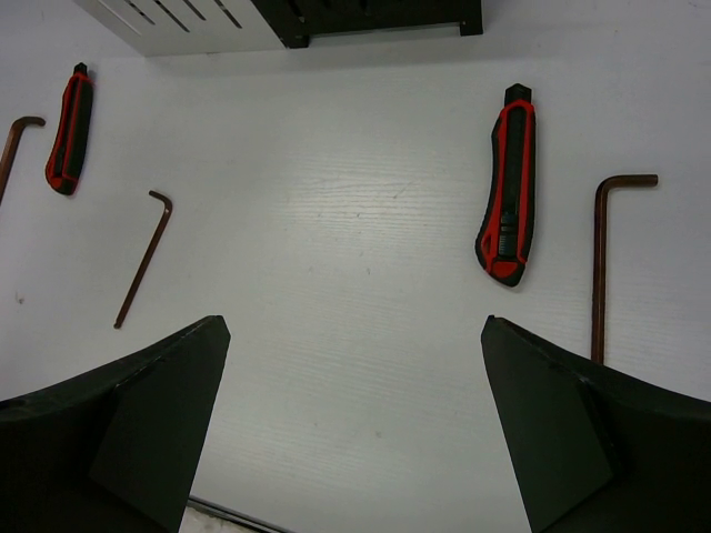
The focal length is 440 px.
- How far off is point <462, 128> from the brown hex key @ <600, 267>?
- Approximately 15.4 cm.
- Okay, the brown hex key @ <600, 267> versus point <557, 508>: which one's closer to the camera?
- The nearer one is point <557, 508>.
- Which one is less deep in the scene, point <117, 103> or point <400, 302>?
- Looks like point <400, 302>.
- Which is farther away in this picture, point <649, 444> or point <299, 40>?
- Point <299, 40> lies farther out.
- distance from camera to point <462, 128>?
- 36.5 cm, roughly.
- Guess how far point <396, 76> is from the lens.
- Roughly 39.3 cm from the viewpoint.
